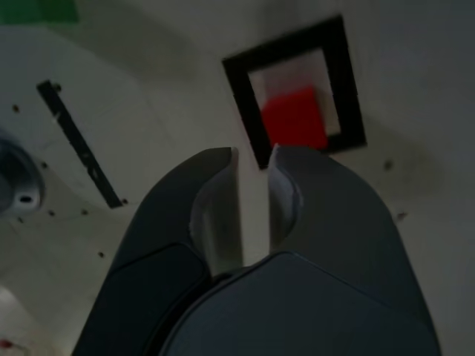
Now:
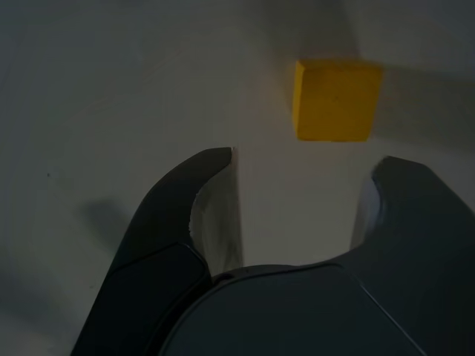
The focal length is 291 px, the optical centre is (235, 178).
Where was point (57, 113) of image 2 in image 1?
out of view
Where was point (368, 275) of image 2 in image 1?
on the gripper
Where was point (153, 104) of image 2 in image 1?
out of view
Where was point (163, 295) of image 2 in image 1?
on the gripper
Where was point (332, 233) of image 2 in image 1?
out of view
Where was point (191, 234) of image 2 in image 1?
on the gripper
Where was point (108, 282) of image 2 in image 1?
on the gripper
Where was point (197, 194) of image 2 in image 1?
on the gripper
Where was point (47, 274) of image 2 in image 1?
out of view
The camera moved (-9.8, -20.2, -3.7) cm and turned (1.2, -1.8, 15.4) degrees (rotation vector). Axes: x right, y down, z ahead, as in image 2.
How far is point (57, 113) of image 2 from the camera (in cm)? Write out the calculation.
In image 1: out of view, so can't triangulate
Depth by eye ≈ 21.7 cm
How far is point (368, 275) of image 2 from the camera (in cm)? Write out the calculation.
In image 1: it moves with the camera, so can't triangulate
Depth by eye ≈ 5.9 cm
